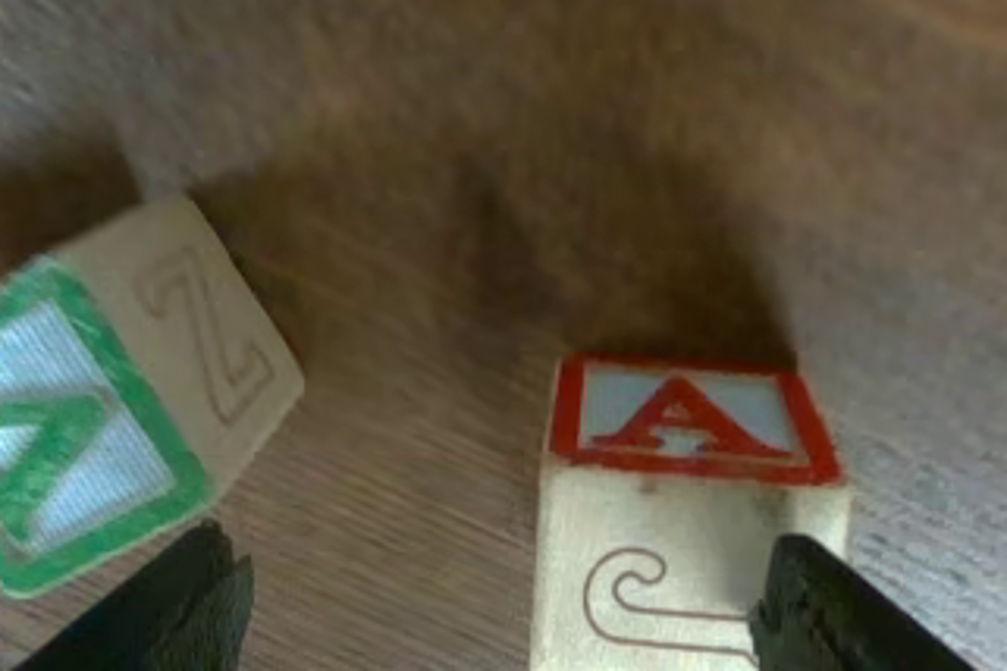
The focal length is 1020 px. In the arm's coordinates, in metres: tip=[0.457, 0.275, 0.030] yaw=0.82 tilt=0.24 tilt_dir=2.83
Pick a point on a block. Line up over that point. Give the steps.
Block: at (688, 465)
Where the gripper would land: (525, 423)
Gap right in the image ≈ 0.018 m
Gap up in the image ≈ 0.009 m, ignoring height (the point only appears below the landing spot because of the viewpoint)
Image right, in the arm's axes = (cos(yaw), sin(yaw)) = (cos(0.82), sin(0.82)) = (0.682, 0.731)
Image up, in the arm's axes = (-sin(yaw), cos(yaw)) = (-0.731, 0.682)
Move = gap right × image right + gap up × image up = 0.018 × (0.682, 0.731) + 0.009 × (-0.731, 0.682) = (0.006, 0.019) m
Goal = tip + move = (0.457, 0.275) + (0.006, 0.019) = (0.463, 0.294) m
Distance to move = √(0.006² + 0.019²) = 0.01992 m
Lined up before the move (within 0.02 m)? 0.01992 < 0.02, so yes
